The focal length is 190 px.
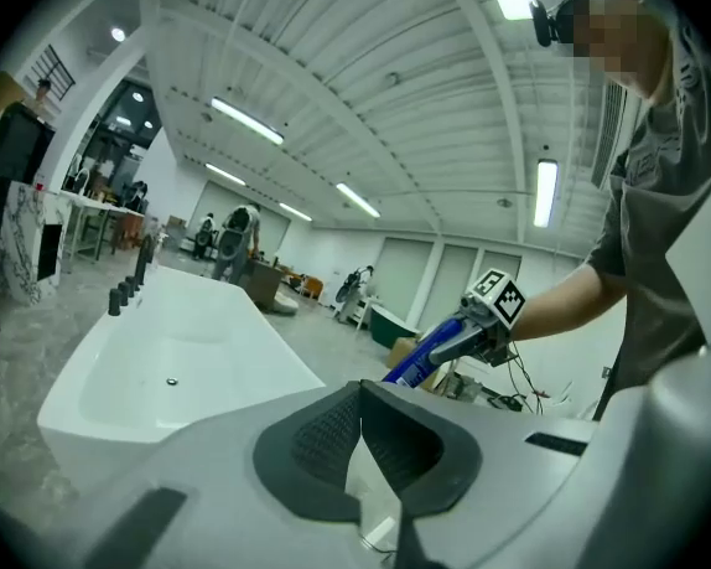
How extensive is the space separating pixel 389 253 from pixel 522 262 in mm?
3101

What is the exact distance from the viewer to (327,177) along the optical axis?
3720mm

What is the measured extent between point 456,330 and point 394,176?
3050 millimetres

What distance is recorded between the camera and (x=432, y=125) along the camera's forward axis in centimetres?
169.2

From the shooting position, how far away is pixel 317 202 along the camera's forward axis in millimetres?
5168

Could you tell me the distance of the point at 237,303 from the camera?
1329 millimetres

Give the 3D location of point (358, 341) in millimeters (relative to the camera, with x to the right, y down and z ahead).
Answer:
(60, 1085, 3460)

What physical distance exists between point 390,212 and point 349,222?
5.467 ft

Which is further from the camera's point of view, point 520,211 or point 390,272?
point 390,272

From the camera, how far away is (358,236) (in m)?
5.452

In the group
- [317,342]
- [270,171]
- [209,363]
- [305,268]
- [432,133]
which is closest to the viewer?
[209,363]

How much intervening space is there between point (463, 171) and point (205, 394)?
11.449ft

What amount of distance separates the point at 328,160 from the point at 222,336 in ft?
10.837

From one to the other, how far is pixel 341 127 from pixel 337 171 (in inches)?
47.69

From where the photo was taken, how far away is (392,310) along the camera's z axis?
15.047 ft

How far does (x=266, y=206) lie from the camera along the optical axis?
5.395m

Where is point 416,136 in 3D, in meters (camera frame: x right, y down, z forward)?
(0.772, -1.860, 1.956)

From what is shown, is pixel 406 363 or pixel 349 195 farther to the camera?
pixel 349 195

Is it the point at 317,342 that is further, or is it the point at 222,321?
the point at 317,342

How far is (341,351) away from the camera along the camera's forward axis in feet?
8.845

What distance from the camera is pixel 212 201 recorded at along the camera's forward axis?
505.2 cm

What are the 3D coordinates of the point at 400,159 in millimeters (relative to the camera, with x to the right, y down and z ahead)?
(678, -1879, 2481)

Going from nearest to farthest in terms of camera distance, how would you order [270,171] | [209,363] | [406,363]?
1. [406,363]
2. [209,363]
3. [270,171]
